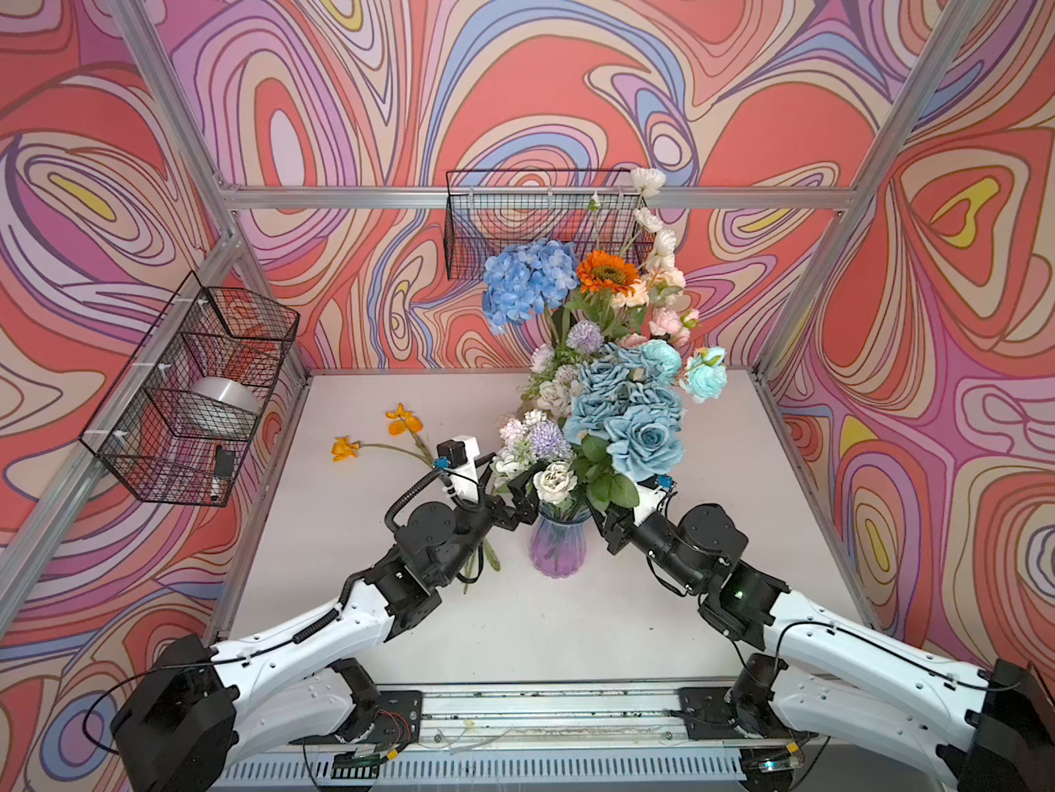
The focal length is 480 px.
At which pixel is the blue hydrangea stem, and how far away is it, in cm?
(517, 284), 72.6 cm
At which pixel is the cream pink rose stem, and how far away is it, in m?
(666, 286), 0.855 m
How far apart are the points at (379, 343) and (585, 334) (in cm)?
60.9
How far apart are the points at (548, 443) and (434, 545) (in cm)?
22.7
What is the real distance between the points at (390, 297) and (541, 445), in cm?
62.3
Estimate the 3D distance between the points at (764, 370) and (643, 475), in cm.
88.8
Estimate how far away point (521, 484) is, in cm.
64.0
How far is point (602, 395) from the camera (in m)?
0.627
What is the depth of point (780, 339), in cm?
120.0
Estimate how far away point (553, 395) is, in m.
0.817
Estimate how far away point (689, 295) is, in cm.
114.0
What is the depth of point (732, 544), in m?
0.551
